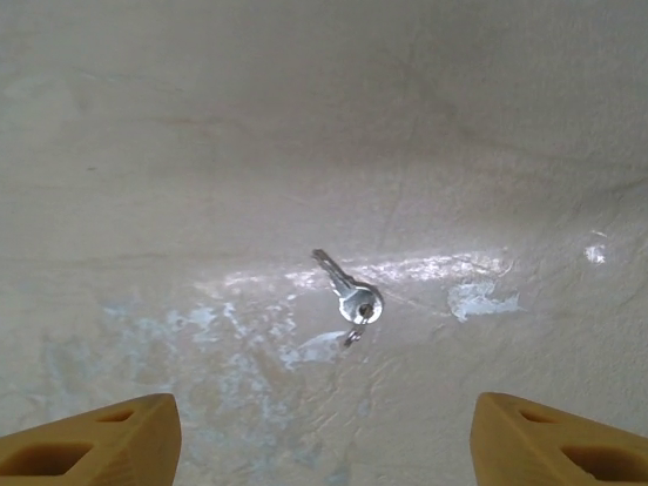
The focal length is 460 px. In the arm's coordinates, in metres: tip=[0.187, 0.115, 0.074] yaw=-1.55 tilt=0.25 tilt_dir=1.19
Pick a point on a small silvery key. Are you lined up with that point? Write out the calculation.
Small silvery key: pixel (360, 301)
Going straight down, the gripper lands at: (375, 290)
Error right in the image ~ -0.004 m
Error up in the image ~ -0.005 m
Image right, in the arm's axes = (cos(yaw), sin(yaw)) = (cos(-1.55), sin(-1.55)) = (0.021, -1.000)
Image up, in the arm's axes = (-sin(yaw), cos(yaw)) = (1.000, 0.021)
Move = error right * image right + error up * image up = -0.004 * (0.021, -1.000) + (-0.005) * (1.000, 0.021) = (-0.005, 0.004) m
Goal = tip + move = (0.187, 0.115) + (-0.005, 0.004) = (0.182, 0.119) m
Distance to move = sqrt((-0.005)**2 + 0.004**2) = 0.006 m
Lined up (within 0.02 m)? 0.006 < 0.02, so yes
